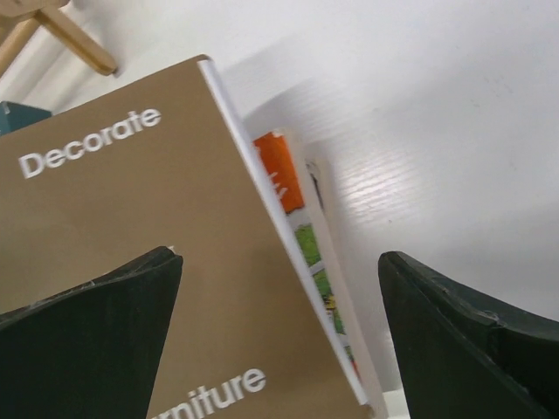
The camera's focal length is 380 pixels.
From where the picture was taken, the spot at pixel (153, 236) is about 0.200 m away.
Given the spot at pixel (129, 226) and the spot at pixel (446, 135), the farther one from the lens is the spot at pixel (446, 135).
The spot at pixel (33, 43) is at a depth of 0.414 m.
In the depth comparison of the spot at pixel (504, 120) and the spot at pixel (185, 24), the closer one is the spot at pixel (504, 120).
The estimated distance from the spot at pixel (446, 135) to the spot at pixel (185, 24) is 0.241 m.
